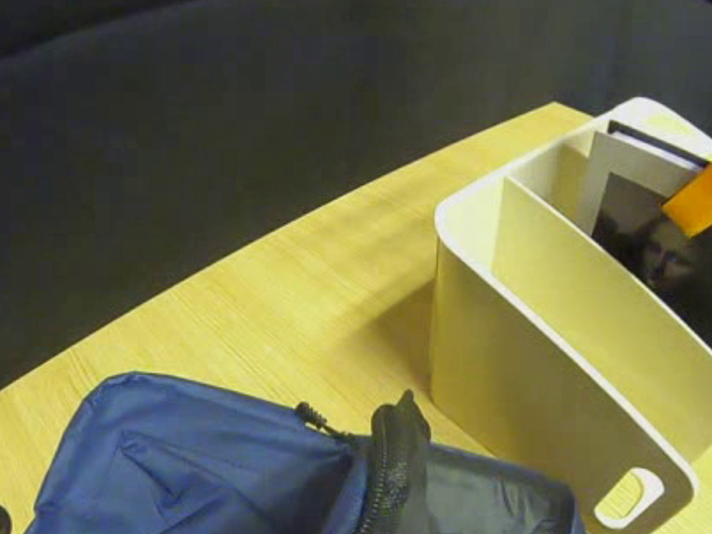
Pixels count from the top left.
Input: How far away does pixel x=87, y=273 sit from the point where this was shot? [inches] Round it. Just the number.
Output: 18
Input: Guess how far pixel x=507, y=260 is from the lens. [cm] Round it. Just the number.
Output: 43
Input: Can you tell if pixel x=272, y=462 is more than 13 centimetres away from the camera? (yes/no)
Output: yes
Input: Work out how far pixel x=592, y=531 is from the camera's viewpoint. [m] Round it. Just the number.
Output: 0.35
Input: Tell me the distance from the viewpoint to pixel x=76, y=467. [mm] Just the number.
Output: 308
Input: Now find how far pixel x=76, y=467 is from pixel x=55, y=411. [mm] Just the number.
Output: 154
